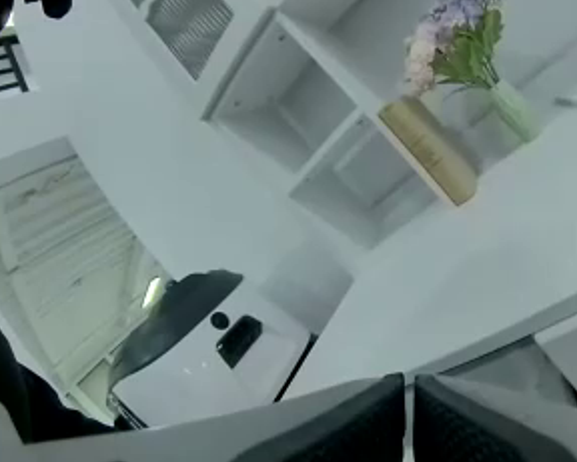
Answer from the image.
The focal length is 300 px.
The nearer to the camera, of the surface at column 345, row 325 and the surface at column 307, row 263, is the surface at column 345, row 325.
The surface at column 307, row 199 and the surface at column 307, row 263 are 46 centimetres apart.
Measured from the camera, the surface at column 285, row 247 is 118 centimetres away.
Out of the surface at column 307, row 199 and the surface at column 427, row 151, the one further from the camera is the surface at column 307, row 199.
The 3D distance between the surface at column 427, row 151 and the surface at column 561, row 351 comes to 42 centimetres.
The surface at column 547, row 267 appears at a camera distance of 17 centimetres.
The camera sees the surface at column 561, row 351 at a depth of 14 centimetres.
